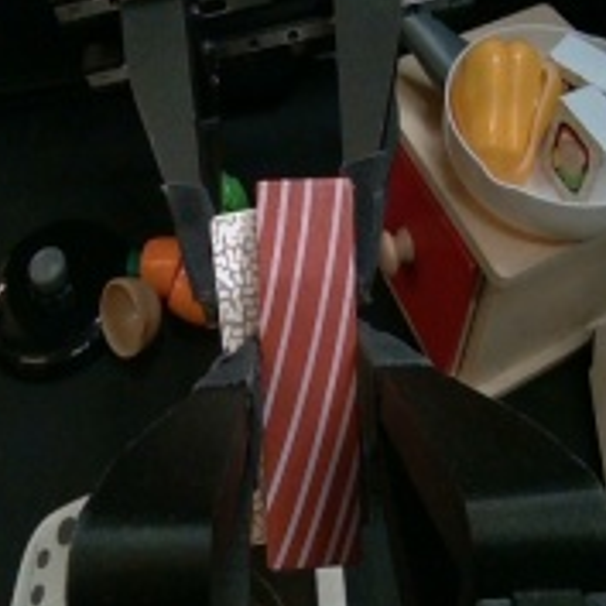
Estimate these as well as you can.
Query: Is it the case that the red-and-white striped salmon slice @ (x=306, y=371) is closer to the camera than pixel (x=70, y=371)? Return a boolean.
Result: true
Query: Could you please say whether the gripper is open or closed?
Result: Closed around an object.
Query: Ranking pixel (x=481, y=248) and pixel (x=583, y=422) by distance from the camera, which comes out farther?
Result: pixel (x=583, y=422)
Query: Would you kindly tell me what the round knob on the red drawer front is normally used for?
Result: It is normally used for pulling the drawer open and pushing it shut.
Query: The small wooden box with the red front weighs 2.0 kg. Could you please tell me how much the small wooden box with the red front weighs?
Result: The small wooden box with the red front weighs 2.0 kg.
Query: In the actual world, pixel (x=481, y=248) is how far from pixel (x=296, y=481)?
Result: 7.4 inches
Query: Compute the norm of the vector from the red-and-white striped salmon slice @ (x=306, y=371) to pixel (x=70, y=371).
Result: 12.9 inches
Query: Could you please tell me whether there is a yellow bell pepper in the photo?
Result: Yes, there is.
